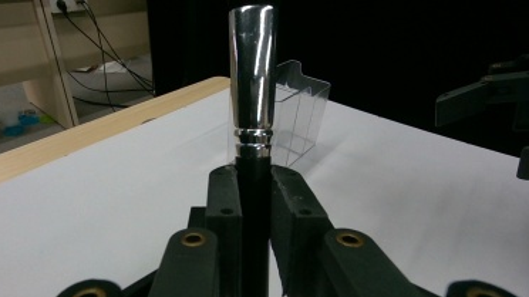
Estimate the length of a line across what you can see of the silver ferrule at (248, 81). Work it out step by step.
True size ~ 1.1 cm
Opposite edges: (232, 81), (273, 81)
Apparent size = 273 - 232 = 41 px
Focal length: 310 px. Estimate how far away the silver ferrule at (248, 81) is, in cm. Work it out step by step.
Depth = focal length * true size / apparent size = 310 * 1.1 / 41 = 8.3 cm
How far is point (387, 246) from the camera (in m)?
0.28
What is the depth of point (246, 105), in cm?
8.4
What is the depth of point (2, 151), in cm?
147.8
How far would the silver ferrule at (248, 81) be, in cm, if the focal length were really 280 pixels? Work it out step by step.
Depth = focal length * true size / apparent size = 280 * 1.1 / 41 = 7.5 cm
